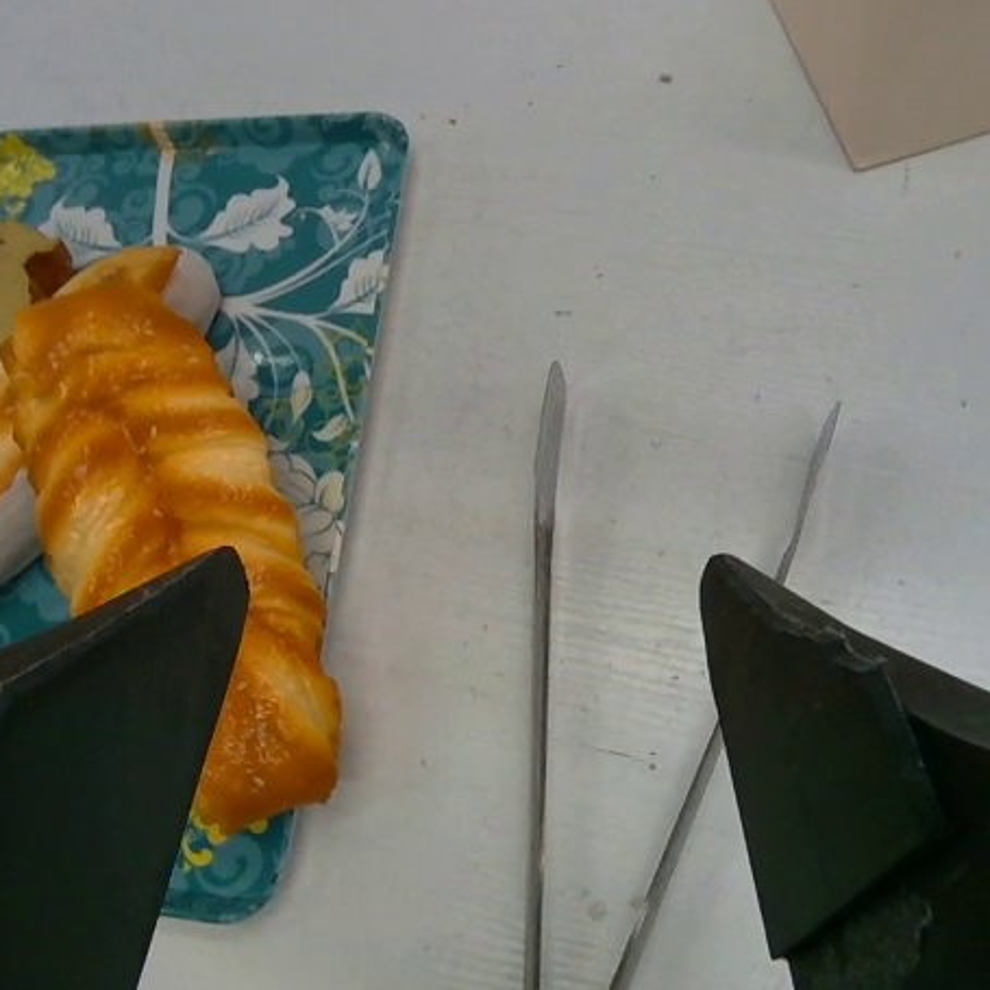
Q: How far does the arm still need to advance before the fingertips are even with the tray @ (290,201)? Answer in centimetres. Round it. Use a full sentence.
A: Along the gripper's pointing direction, the tray @ (290,201) lies ahead of the fingertips by 31 cm.
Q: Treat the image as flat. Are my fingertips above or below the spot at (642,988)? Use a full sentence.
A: The fingertips appear above the spot at (642,988) in the image.
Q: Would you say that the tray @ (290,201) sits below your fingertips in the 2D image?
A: Nope.
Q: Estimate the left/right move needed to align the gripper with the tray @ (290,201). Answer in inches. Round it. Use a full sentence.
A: For the fingers to line up with the tray @ (290,201), the hand should shift 4 in to the left.
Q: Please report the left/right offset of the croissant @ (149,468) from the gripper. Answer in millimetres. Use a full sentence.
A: The lateral shift required before the jaws line up with the croissant @ (149,468) is 137 mm to the left.
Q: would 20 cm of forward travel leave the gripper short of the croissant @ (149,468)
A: nope
